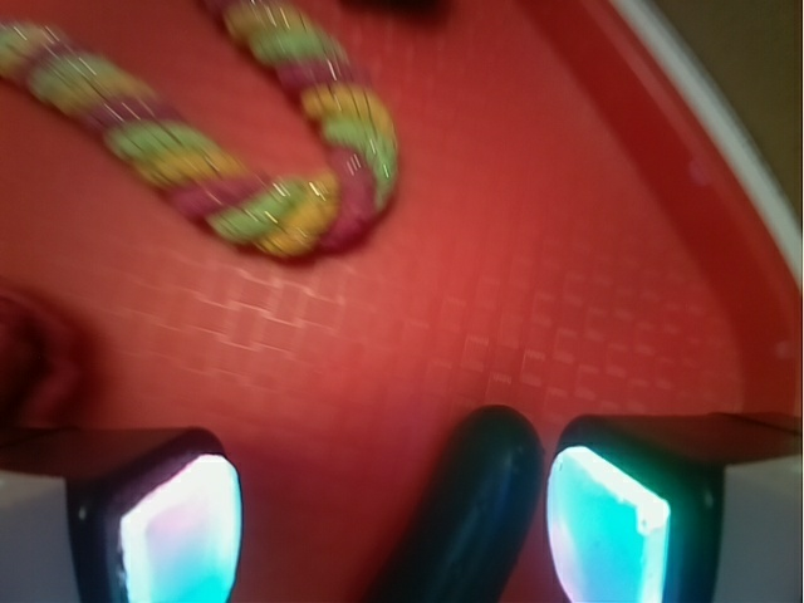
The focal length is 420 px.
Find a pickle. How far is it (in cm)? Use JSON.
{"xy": [471, 510], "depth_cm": 8.6}
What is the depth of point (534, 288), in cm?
11.6
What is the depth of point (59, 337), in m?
0.089
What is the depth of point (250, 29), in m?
0.107
